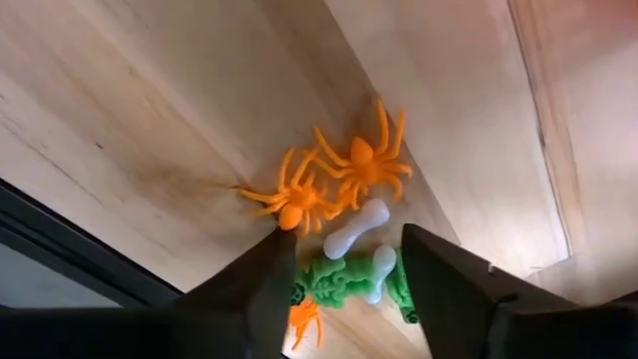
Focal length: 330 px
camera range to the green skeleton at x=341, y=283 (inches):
4.3
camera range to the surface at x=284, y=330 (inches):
3.4
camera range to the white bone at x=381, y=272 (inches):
4.3
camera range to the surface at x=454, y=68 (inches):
3.3
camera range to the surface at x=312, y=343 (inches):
5.8
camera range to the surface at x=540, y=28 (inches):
3.2
